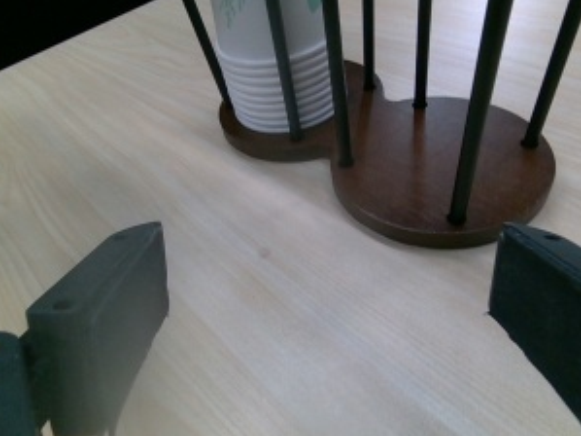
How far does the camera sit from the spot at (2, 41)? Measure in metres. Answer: The camera is separated from the spot at (2, 41) by 0.529 m.
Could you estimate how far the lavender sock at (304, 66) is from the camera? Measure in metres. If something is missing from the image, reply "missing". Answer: missing
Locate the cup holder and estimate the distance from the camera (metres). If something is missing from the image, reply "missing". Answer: (424, 168), 0.208 m
